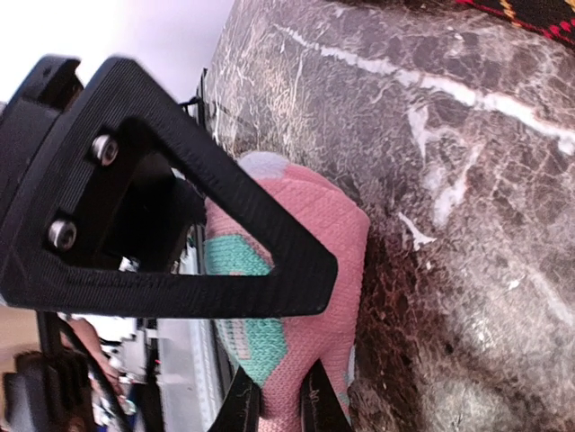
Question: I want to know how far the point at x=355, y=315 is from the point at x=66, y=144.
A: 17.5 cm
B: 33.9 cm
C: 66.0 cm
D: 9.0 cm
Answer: D

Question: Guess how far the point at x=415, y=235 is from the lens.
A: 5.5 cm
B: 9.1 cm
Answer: B

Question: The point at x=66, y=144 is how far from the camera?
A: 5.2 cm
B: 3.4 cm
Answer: A

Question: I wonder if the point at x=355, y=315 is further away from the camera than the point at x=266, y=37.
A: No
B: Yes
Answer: A

